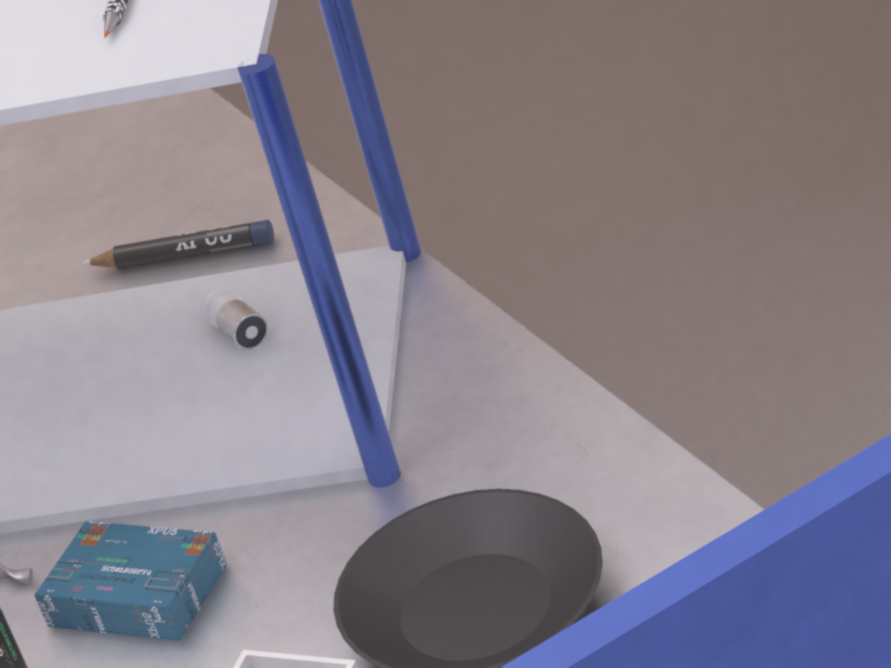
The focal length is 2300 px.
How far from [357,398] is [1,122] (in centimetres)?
26.8

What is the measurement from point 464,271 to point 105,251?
1211 millimetres

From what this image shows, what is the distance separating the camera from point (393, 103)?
3.270 metres

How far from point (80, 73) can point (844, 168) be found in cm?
172.5

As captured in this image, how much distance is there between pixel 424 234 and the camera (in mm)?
2972

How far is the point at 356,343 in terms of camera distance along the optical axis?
4.488 feet

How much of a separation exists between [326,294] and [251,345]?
23.1 centimetres

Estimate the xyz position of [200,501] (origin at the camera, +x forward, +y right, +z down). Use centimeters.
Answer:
(145.2, -15.5, 10.6)

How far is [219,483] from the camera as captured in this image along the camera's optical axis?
1449 millimetres

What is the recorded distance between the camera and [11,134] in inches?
75.58

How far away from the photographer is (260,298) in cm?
161.2

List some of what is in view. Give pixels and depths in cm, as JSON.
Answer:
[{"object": "plate", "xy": [468, 581], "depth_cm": 133.0}, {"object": "marker", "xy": [186, 246], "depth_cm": 168.4}]

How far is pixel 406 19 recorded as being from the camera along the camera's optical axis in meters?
3.470

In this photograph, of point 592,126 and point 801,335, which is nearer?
point 801,335

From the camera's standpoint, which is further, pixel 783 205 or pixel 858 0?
pixel 858 0

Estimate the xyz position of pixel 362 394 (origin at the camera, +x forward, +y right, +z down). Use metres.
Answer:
(1.384, -0.050, 0.037)

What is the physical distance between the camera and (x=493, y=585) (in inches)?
52.05
